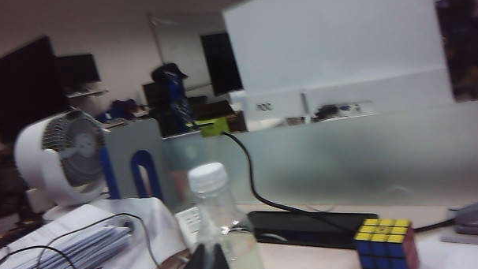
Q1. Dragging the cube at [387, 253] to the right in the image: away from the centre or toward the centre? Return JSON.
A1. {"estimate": "away from the centre"}

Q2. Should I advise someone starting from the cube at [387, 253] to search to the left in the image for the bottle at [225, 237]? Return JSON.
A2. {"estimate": "yes"}

